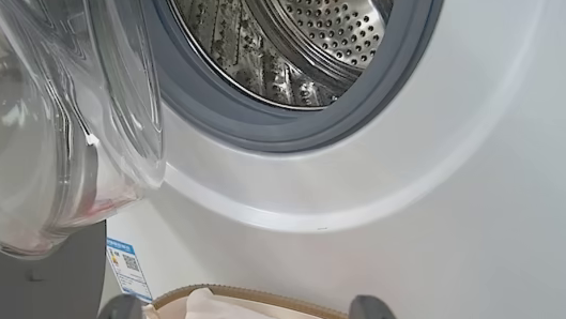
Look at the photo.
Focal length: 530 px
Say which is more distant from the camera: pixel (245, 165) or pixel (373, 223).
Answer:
pixel (245, 165)
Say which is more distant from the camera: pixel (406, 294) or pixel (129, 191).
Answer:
pixel (406, 294)
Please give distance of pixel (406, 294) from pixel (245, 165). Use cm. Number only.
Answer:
21.1
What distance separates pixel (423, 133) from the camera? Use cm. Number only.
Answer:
45.2
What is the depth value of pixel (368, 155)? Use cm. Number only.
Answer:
48.7
